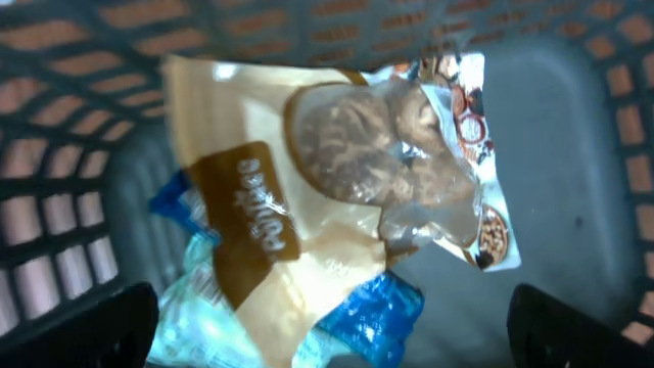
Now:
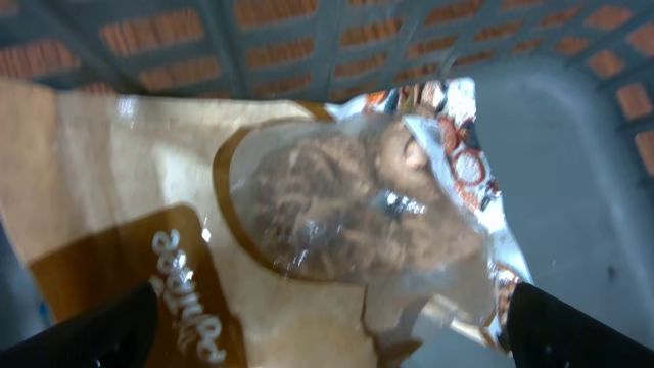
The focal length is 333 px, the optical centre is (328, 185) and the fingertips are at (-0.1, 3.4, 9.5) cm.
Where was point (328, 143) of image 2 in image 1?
[362, 103]
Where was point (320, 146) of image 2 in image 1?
[355, 105]
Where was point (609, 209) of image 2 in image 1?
[586, 171]
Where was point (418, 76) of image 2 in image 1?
[440, 50]
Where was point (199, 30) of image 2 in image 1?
[283, 19]
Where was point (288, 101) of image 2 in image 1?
[333, 69]
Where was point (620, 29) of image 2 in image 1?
[613, 19]
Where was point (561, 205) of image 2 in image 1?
[546, 165]
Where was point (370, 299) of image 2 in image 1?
[385, 217]
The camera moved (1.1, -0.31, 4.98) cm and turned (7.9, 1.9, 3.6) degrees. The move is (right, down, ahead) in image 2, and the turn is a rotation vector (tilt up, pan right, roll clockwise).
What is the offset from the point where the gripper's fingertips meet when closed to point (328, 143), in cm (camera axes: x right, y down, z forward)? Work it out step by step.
Same point in image 1: (362, 103)
Lens distortion: small
Corrected for the turn = (362, 103) rotated by (-7.9, -1.9, -3.6) degrees = (347, 149)
Shift in x = 347 − 328 = 19 px
Pixels from centre = 347 − 328 = 19 px
Depth = (focal length × move right − pixels from centre × move ahead) ÷ shift = (333 × 1.1 − 19 × 4.98) ÷ 19 = (366.3 − 94.62) ÷ 19 = 271.68 ÷ 19 = 14.3 cm
Right of the camera = (x − centre x) × depth ÷ focal length = (328 − 328) × 14.3 ÷ 333 = 0.0 cm
Down from the camera = (y − centre y) × depth ÷ focal length = (143 − 185) × 14.3 ÷ 333 = -1.8 cm
From the fingertips = (right, down, depth) − fingertips = (0.0, -1.8, 14.3) − (-0.1, 3.4, 9.5) = (0.1, -5.2, 4.8) cm
Would the fingertips close on that exact spot? no
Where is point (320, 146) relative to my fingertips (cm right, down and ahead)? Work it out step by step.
Same point in image 1: (355, 105)
Lens distortion: small
Corrected for the turn = (355, 105) rotated by (-7.9, -1.9, -3.6) degrees = (340, 151)
Shift in x = 340 − 320 = 20 px
Pixels from centre = 340 − 328 = 12 px
Depth = (focal length × move right − pixels from centre × move ahead) ÷ shift = (333 × 1.1 − 12 × 4.98) ÷ 20 = (366.3 − 59.76) ÷ 20 = 306.54 ÷ 20 = 15.3 cm
Right of the camera = (x − centre x) × depth ÷ focal length = (320 − 328) × 15.3 ÷ 333 = -0.4 cm
Down from the camera = (y − centre y) × depth ÷ focal length = (146 − 185) × 15.3 ÷ 333 = -1.8 cm
From the fingertips = (right, down, depth) − fingertips = (-0.4, -1.8, 15.3) − (-0.1, 3.4, 9.5) = (-0.3, -5.2, 5.8) cm
Would the fingertips close on that exact spot? no
